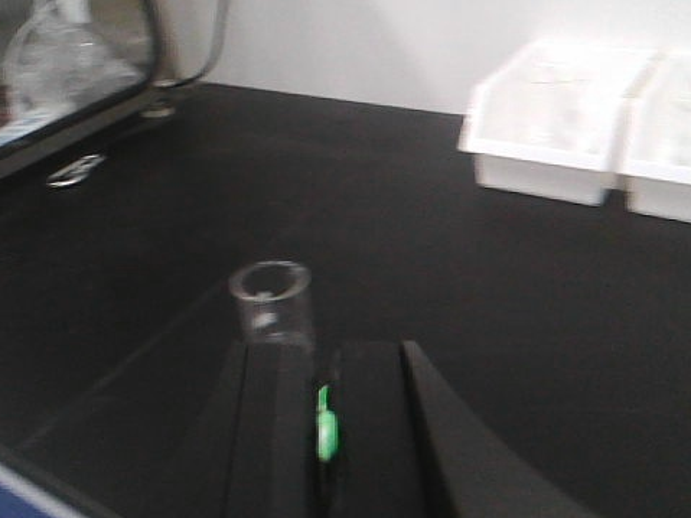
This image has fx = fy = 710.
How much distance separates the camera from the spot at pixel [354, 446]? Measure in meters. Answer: 0.095
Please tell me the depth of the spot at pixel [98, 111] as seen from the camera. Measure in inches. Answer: 39.0
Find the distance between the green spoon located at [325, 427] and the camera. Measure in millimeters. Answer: 101
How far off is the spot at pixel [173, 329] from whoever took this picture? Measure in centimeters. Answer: 64.2
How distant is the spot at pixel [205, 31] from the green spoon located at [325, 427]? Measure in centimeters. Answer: 118.8
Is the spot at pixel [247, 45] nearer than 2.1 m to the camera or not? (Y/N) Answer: Y
